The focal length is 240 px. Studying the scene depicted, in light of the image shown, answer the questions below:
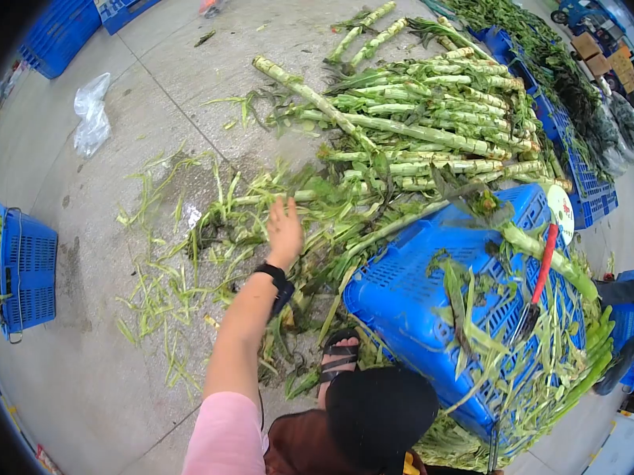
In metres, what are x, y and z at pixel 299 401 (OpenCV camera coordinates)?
(-0.062, 0.482, 0.598)

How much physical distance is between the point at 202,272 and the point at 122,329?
0.410 metres

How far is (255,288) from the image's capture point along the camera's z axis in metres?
0.374

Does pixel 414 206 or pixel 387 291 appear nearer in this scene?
pixel 387 291

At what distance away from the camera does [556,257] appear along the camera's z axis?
0.264 m

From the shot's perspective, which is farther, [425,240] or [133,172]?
[133,172]

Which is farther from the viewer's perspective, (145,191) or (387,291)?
(145,191)

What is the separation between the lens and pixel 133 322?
593 millimetres

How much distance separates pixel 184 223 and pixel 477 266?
0.702 metres

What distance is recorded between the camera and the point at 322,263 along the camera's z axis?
62.8 cm

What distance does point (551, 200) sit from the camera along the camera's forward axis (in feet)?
1.727

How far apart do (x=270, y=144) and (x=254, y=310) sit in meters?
0.495

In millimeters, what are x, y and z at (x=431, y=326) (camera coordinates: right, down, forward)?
(148, 117, 278)

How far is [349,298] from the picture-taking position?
0.612 metres

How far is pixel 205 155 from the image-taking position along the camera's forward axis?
65.0 cm

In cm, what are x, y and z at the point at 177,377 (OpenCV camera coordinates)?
(-45.6, 43.8, 58.8)

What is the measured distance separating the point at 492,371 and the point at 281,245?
455 mm

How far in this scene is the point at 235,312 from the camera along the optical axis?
320mm

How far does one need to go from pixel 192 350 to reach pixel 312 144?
2.299ft

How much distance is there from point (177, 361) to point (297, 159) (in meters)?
0.712

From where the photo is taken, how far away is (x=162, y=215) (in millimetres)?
626
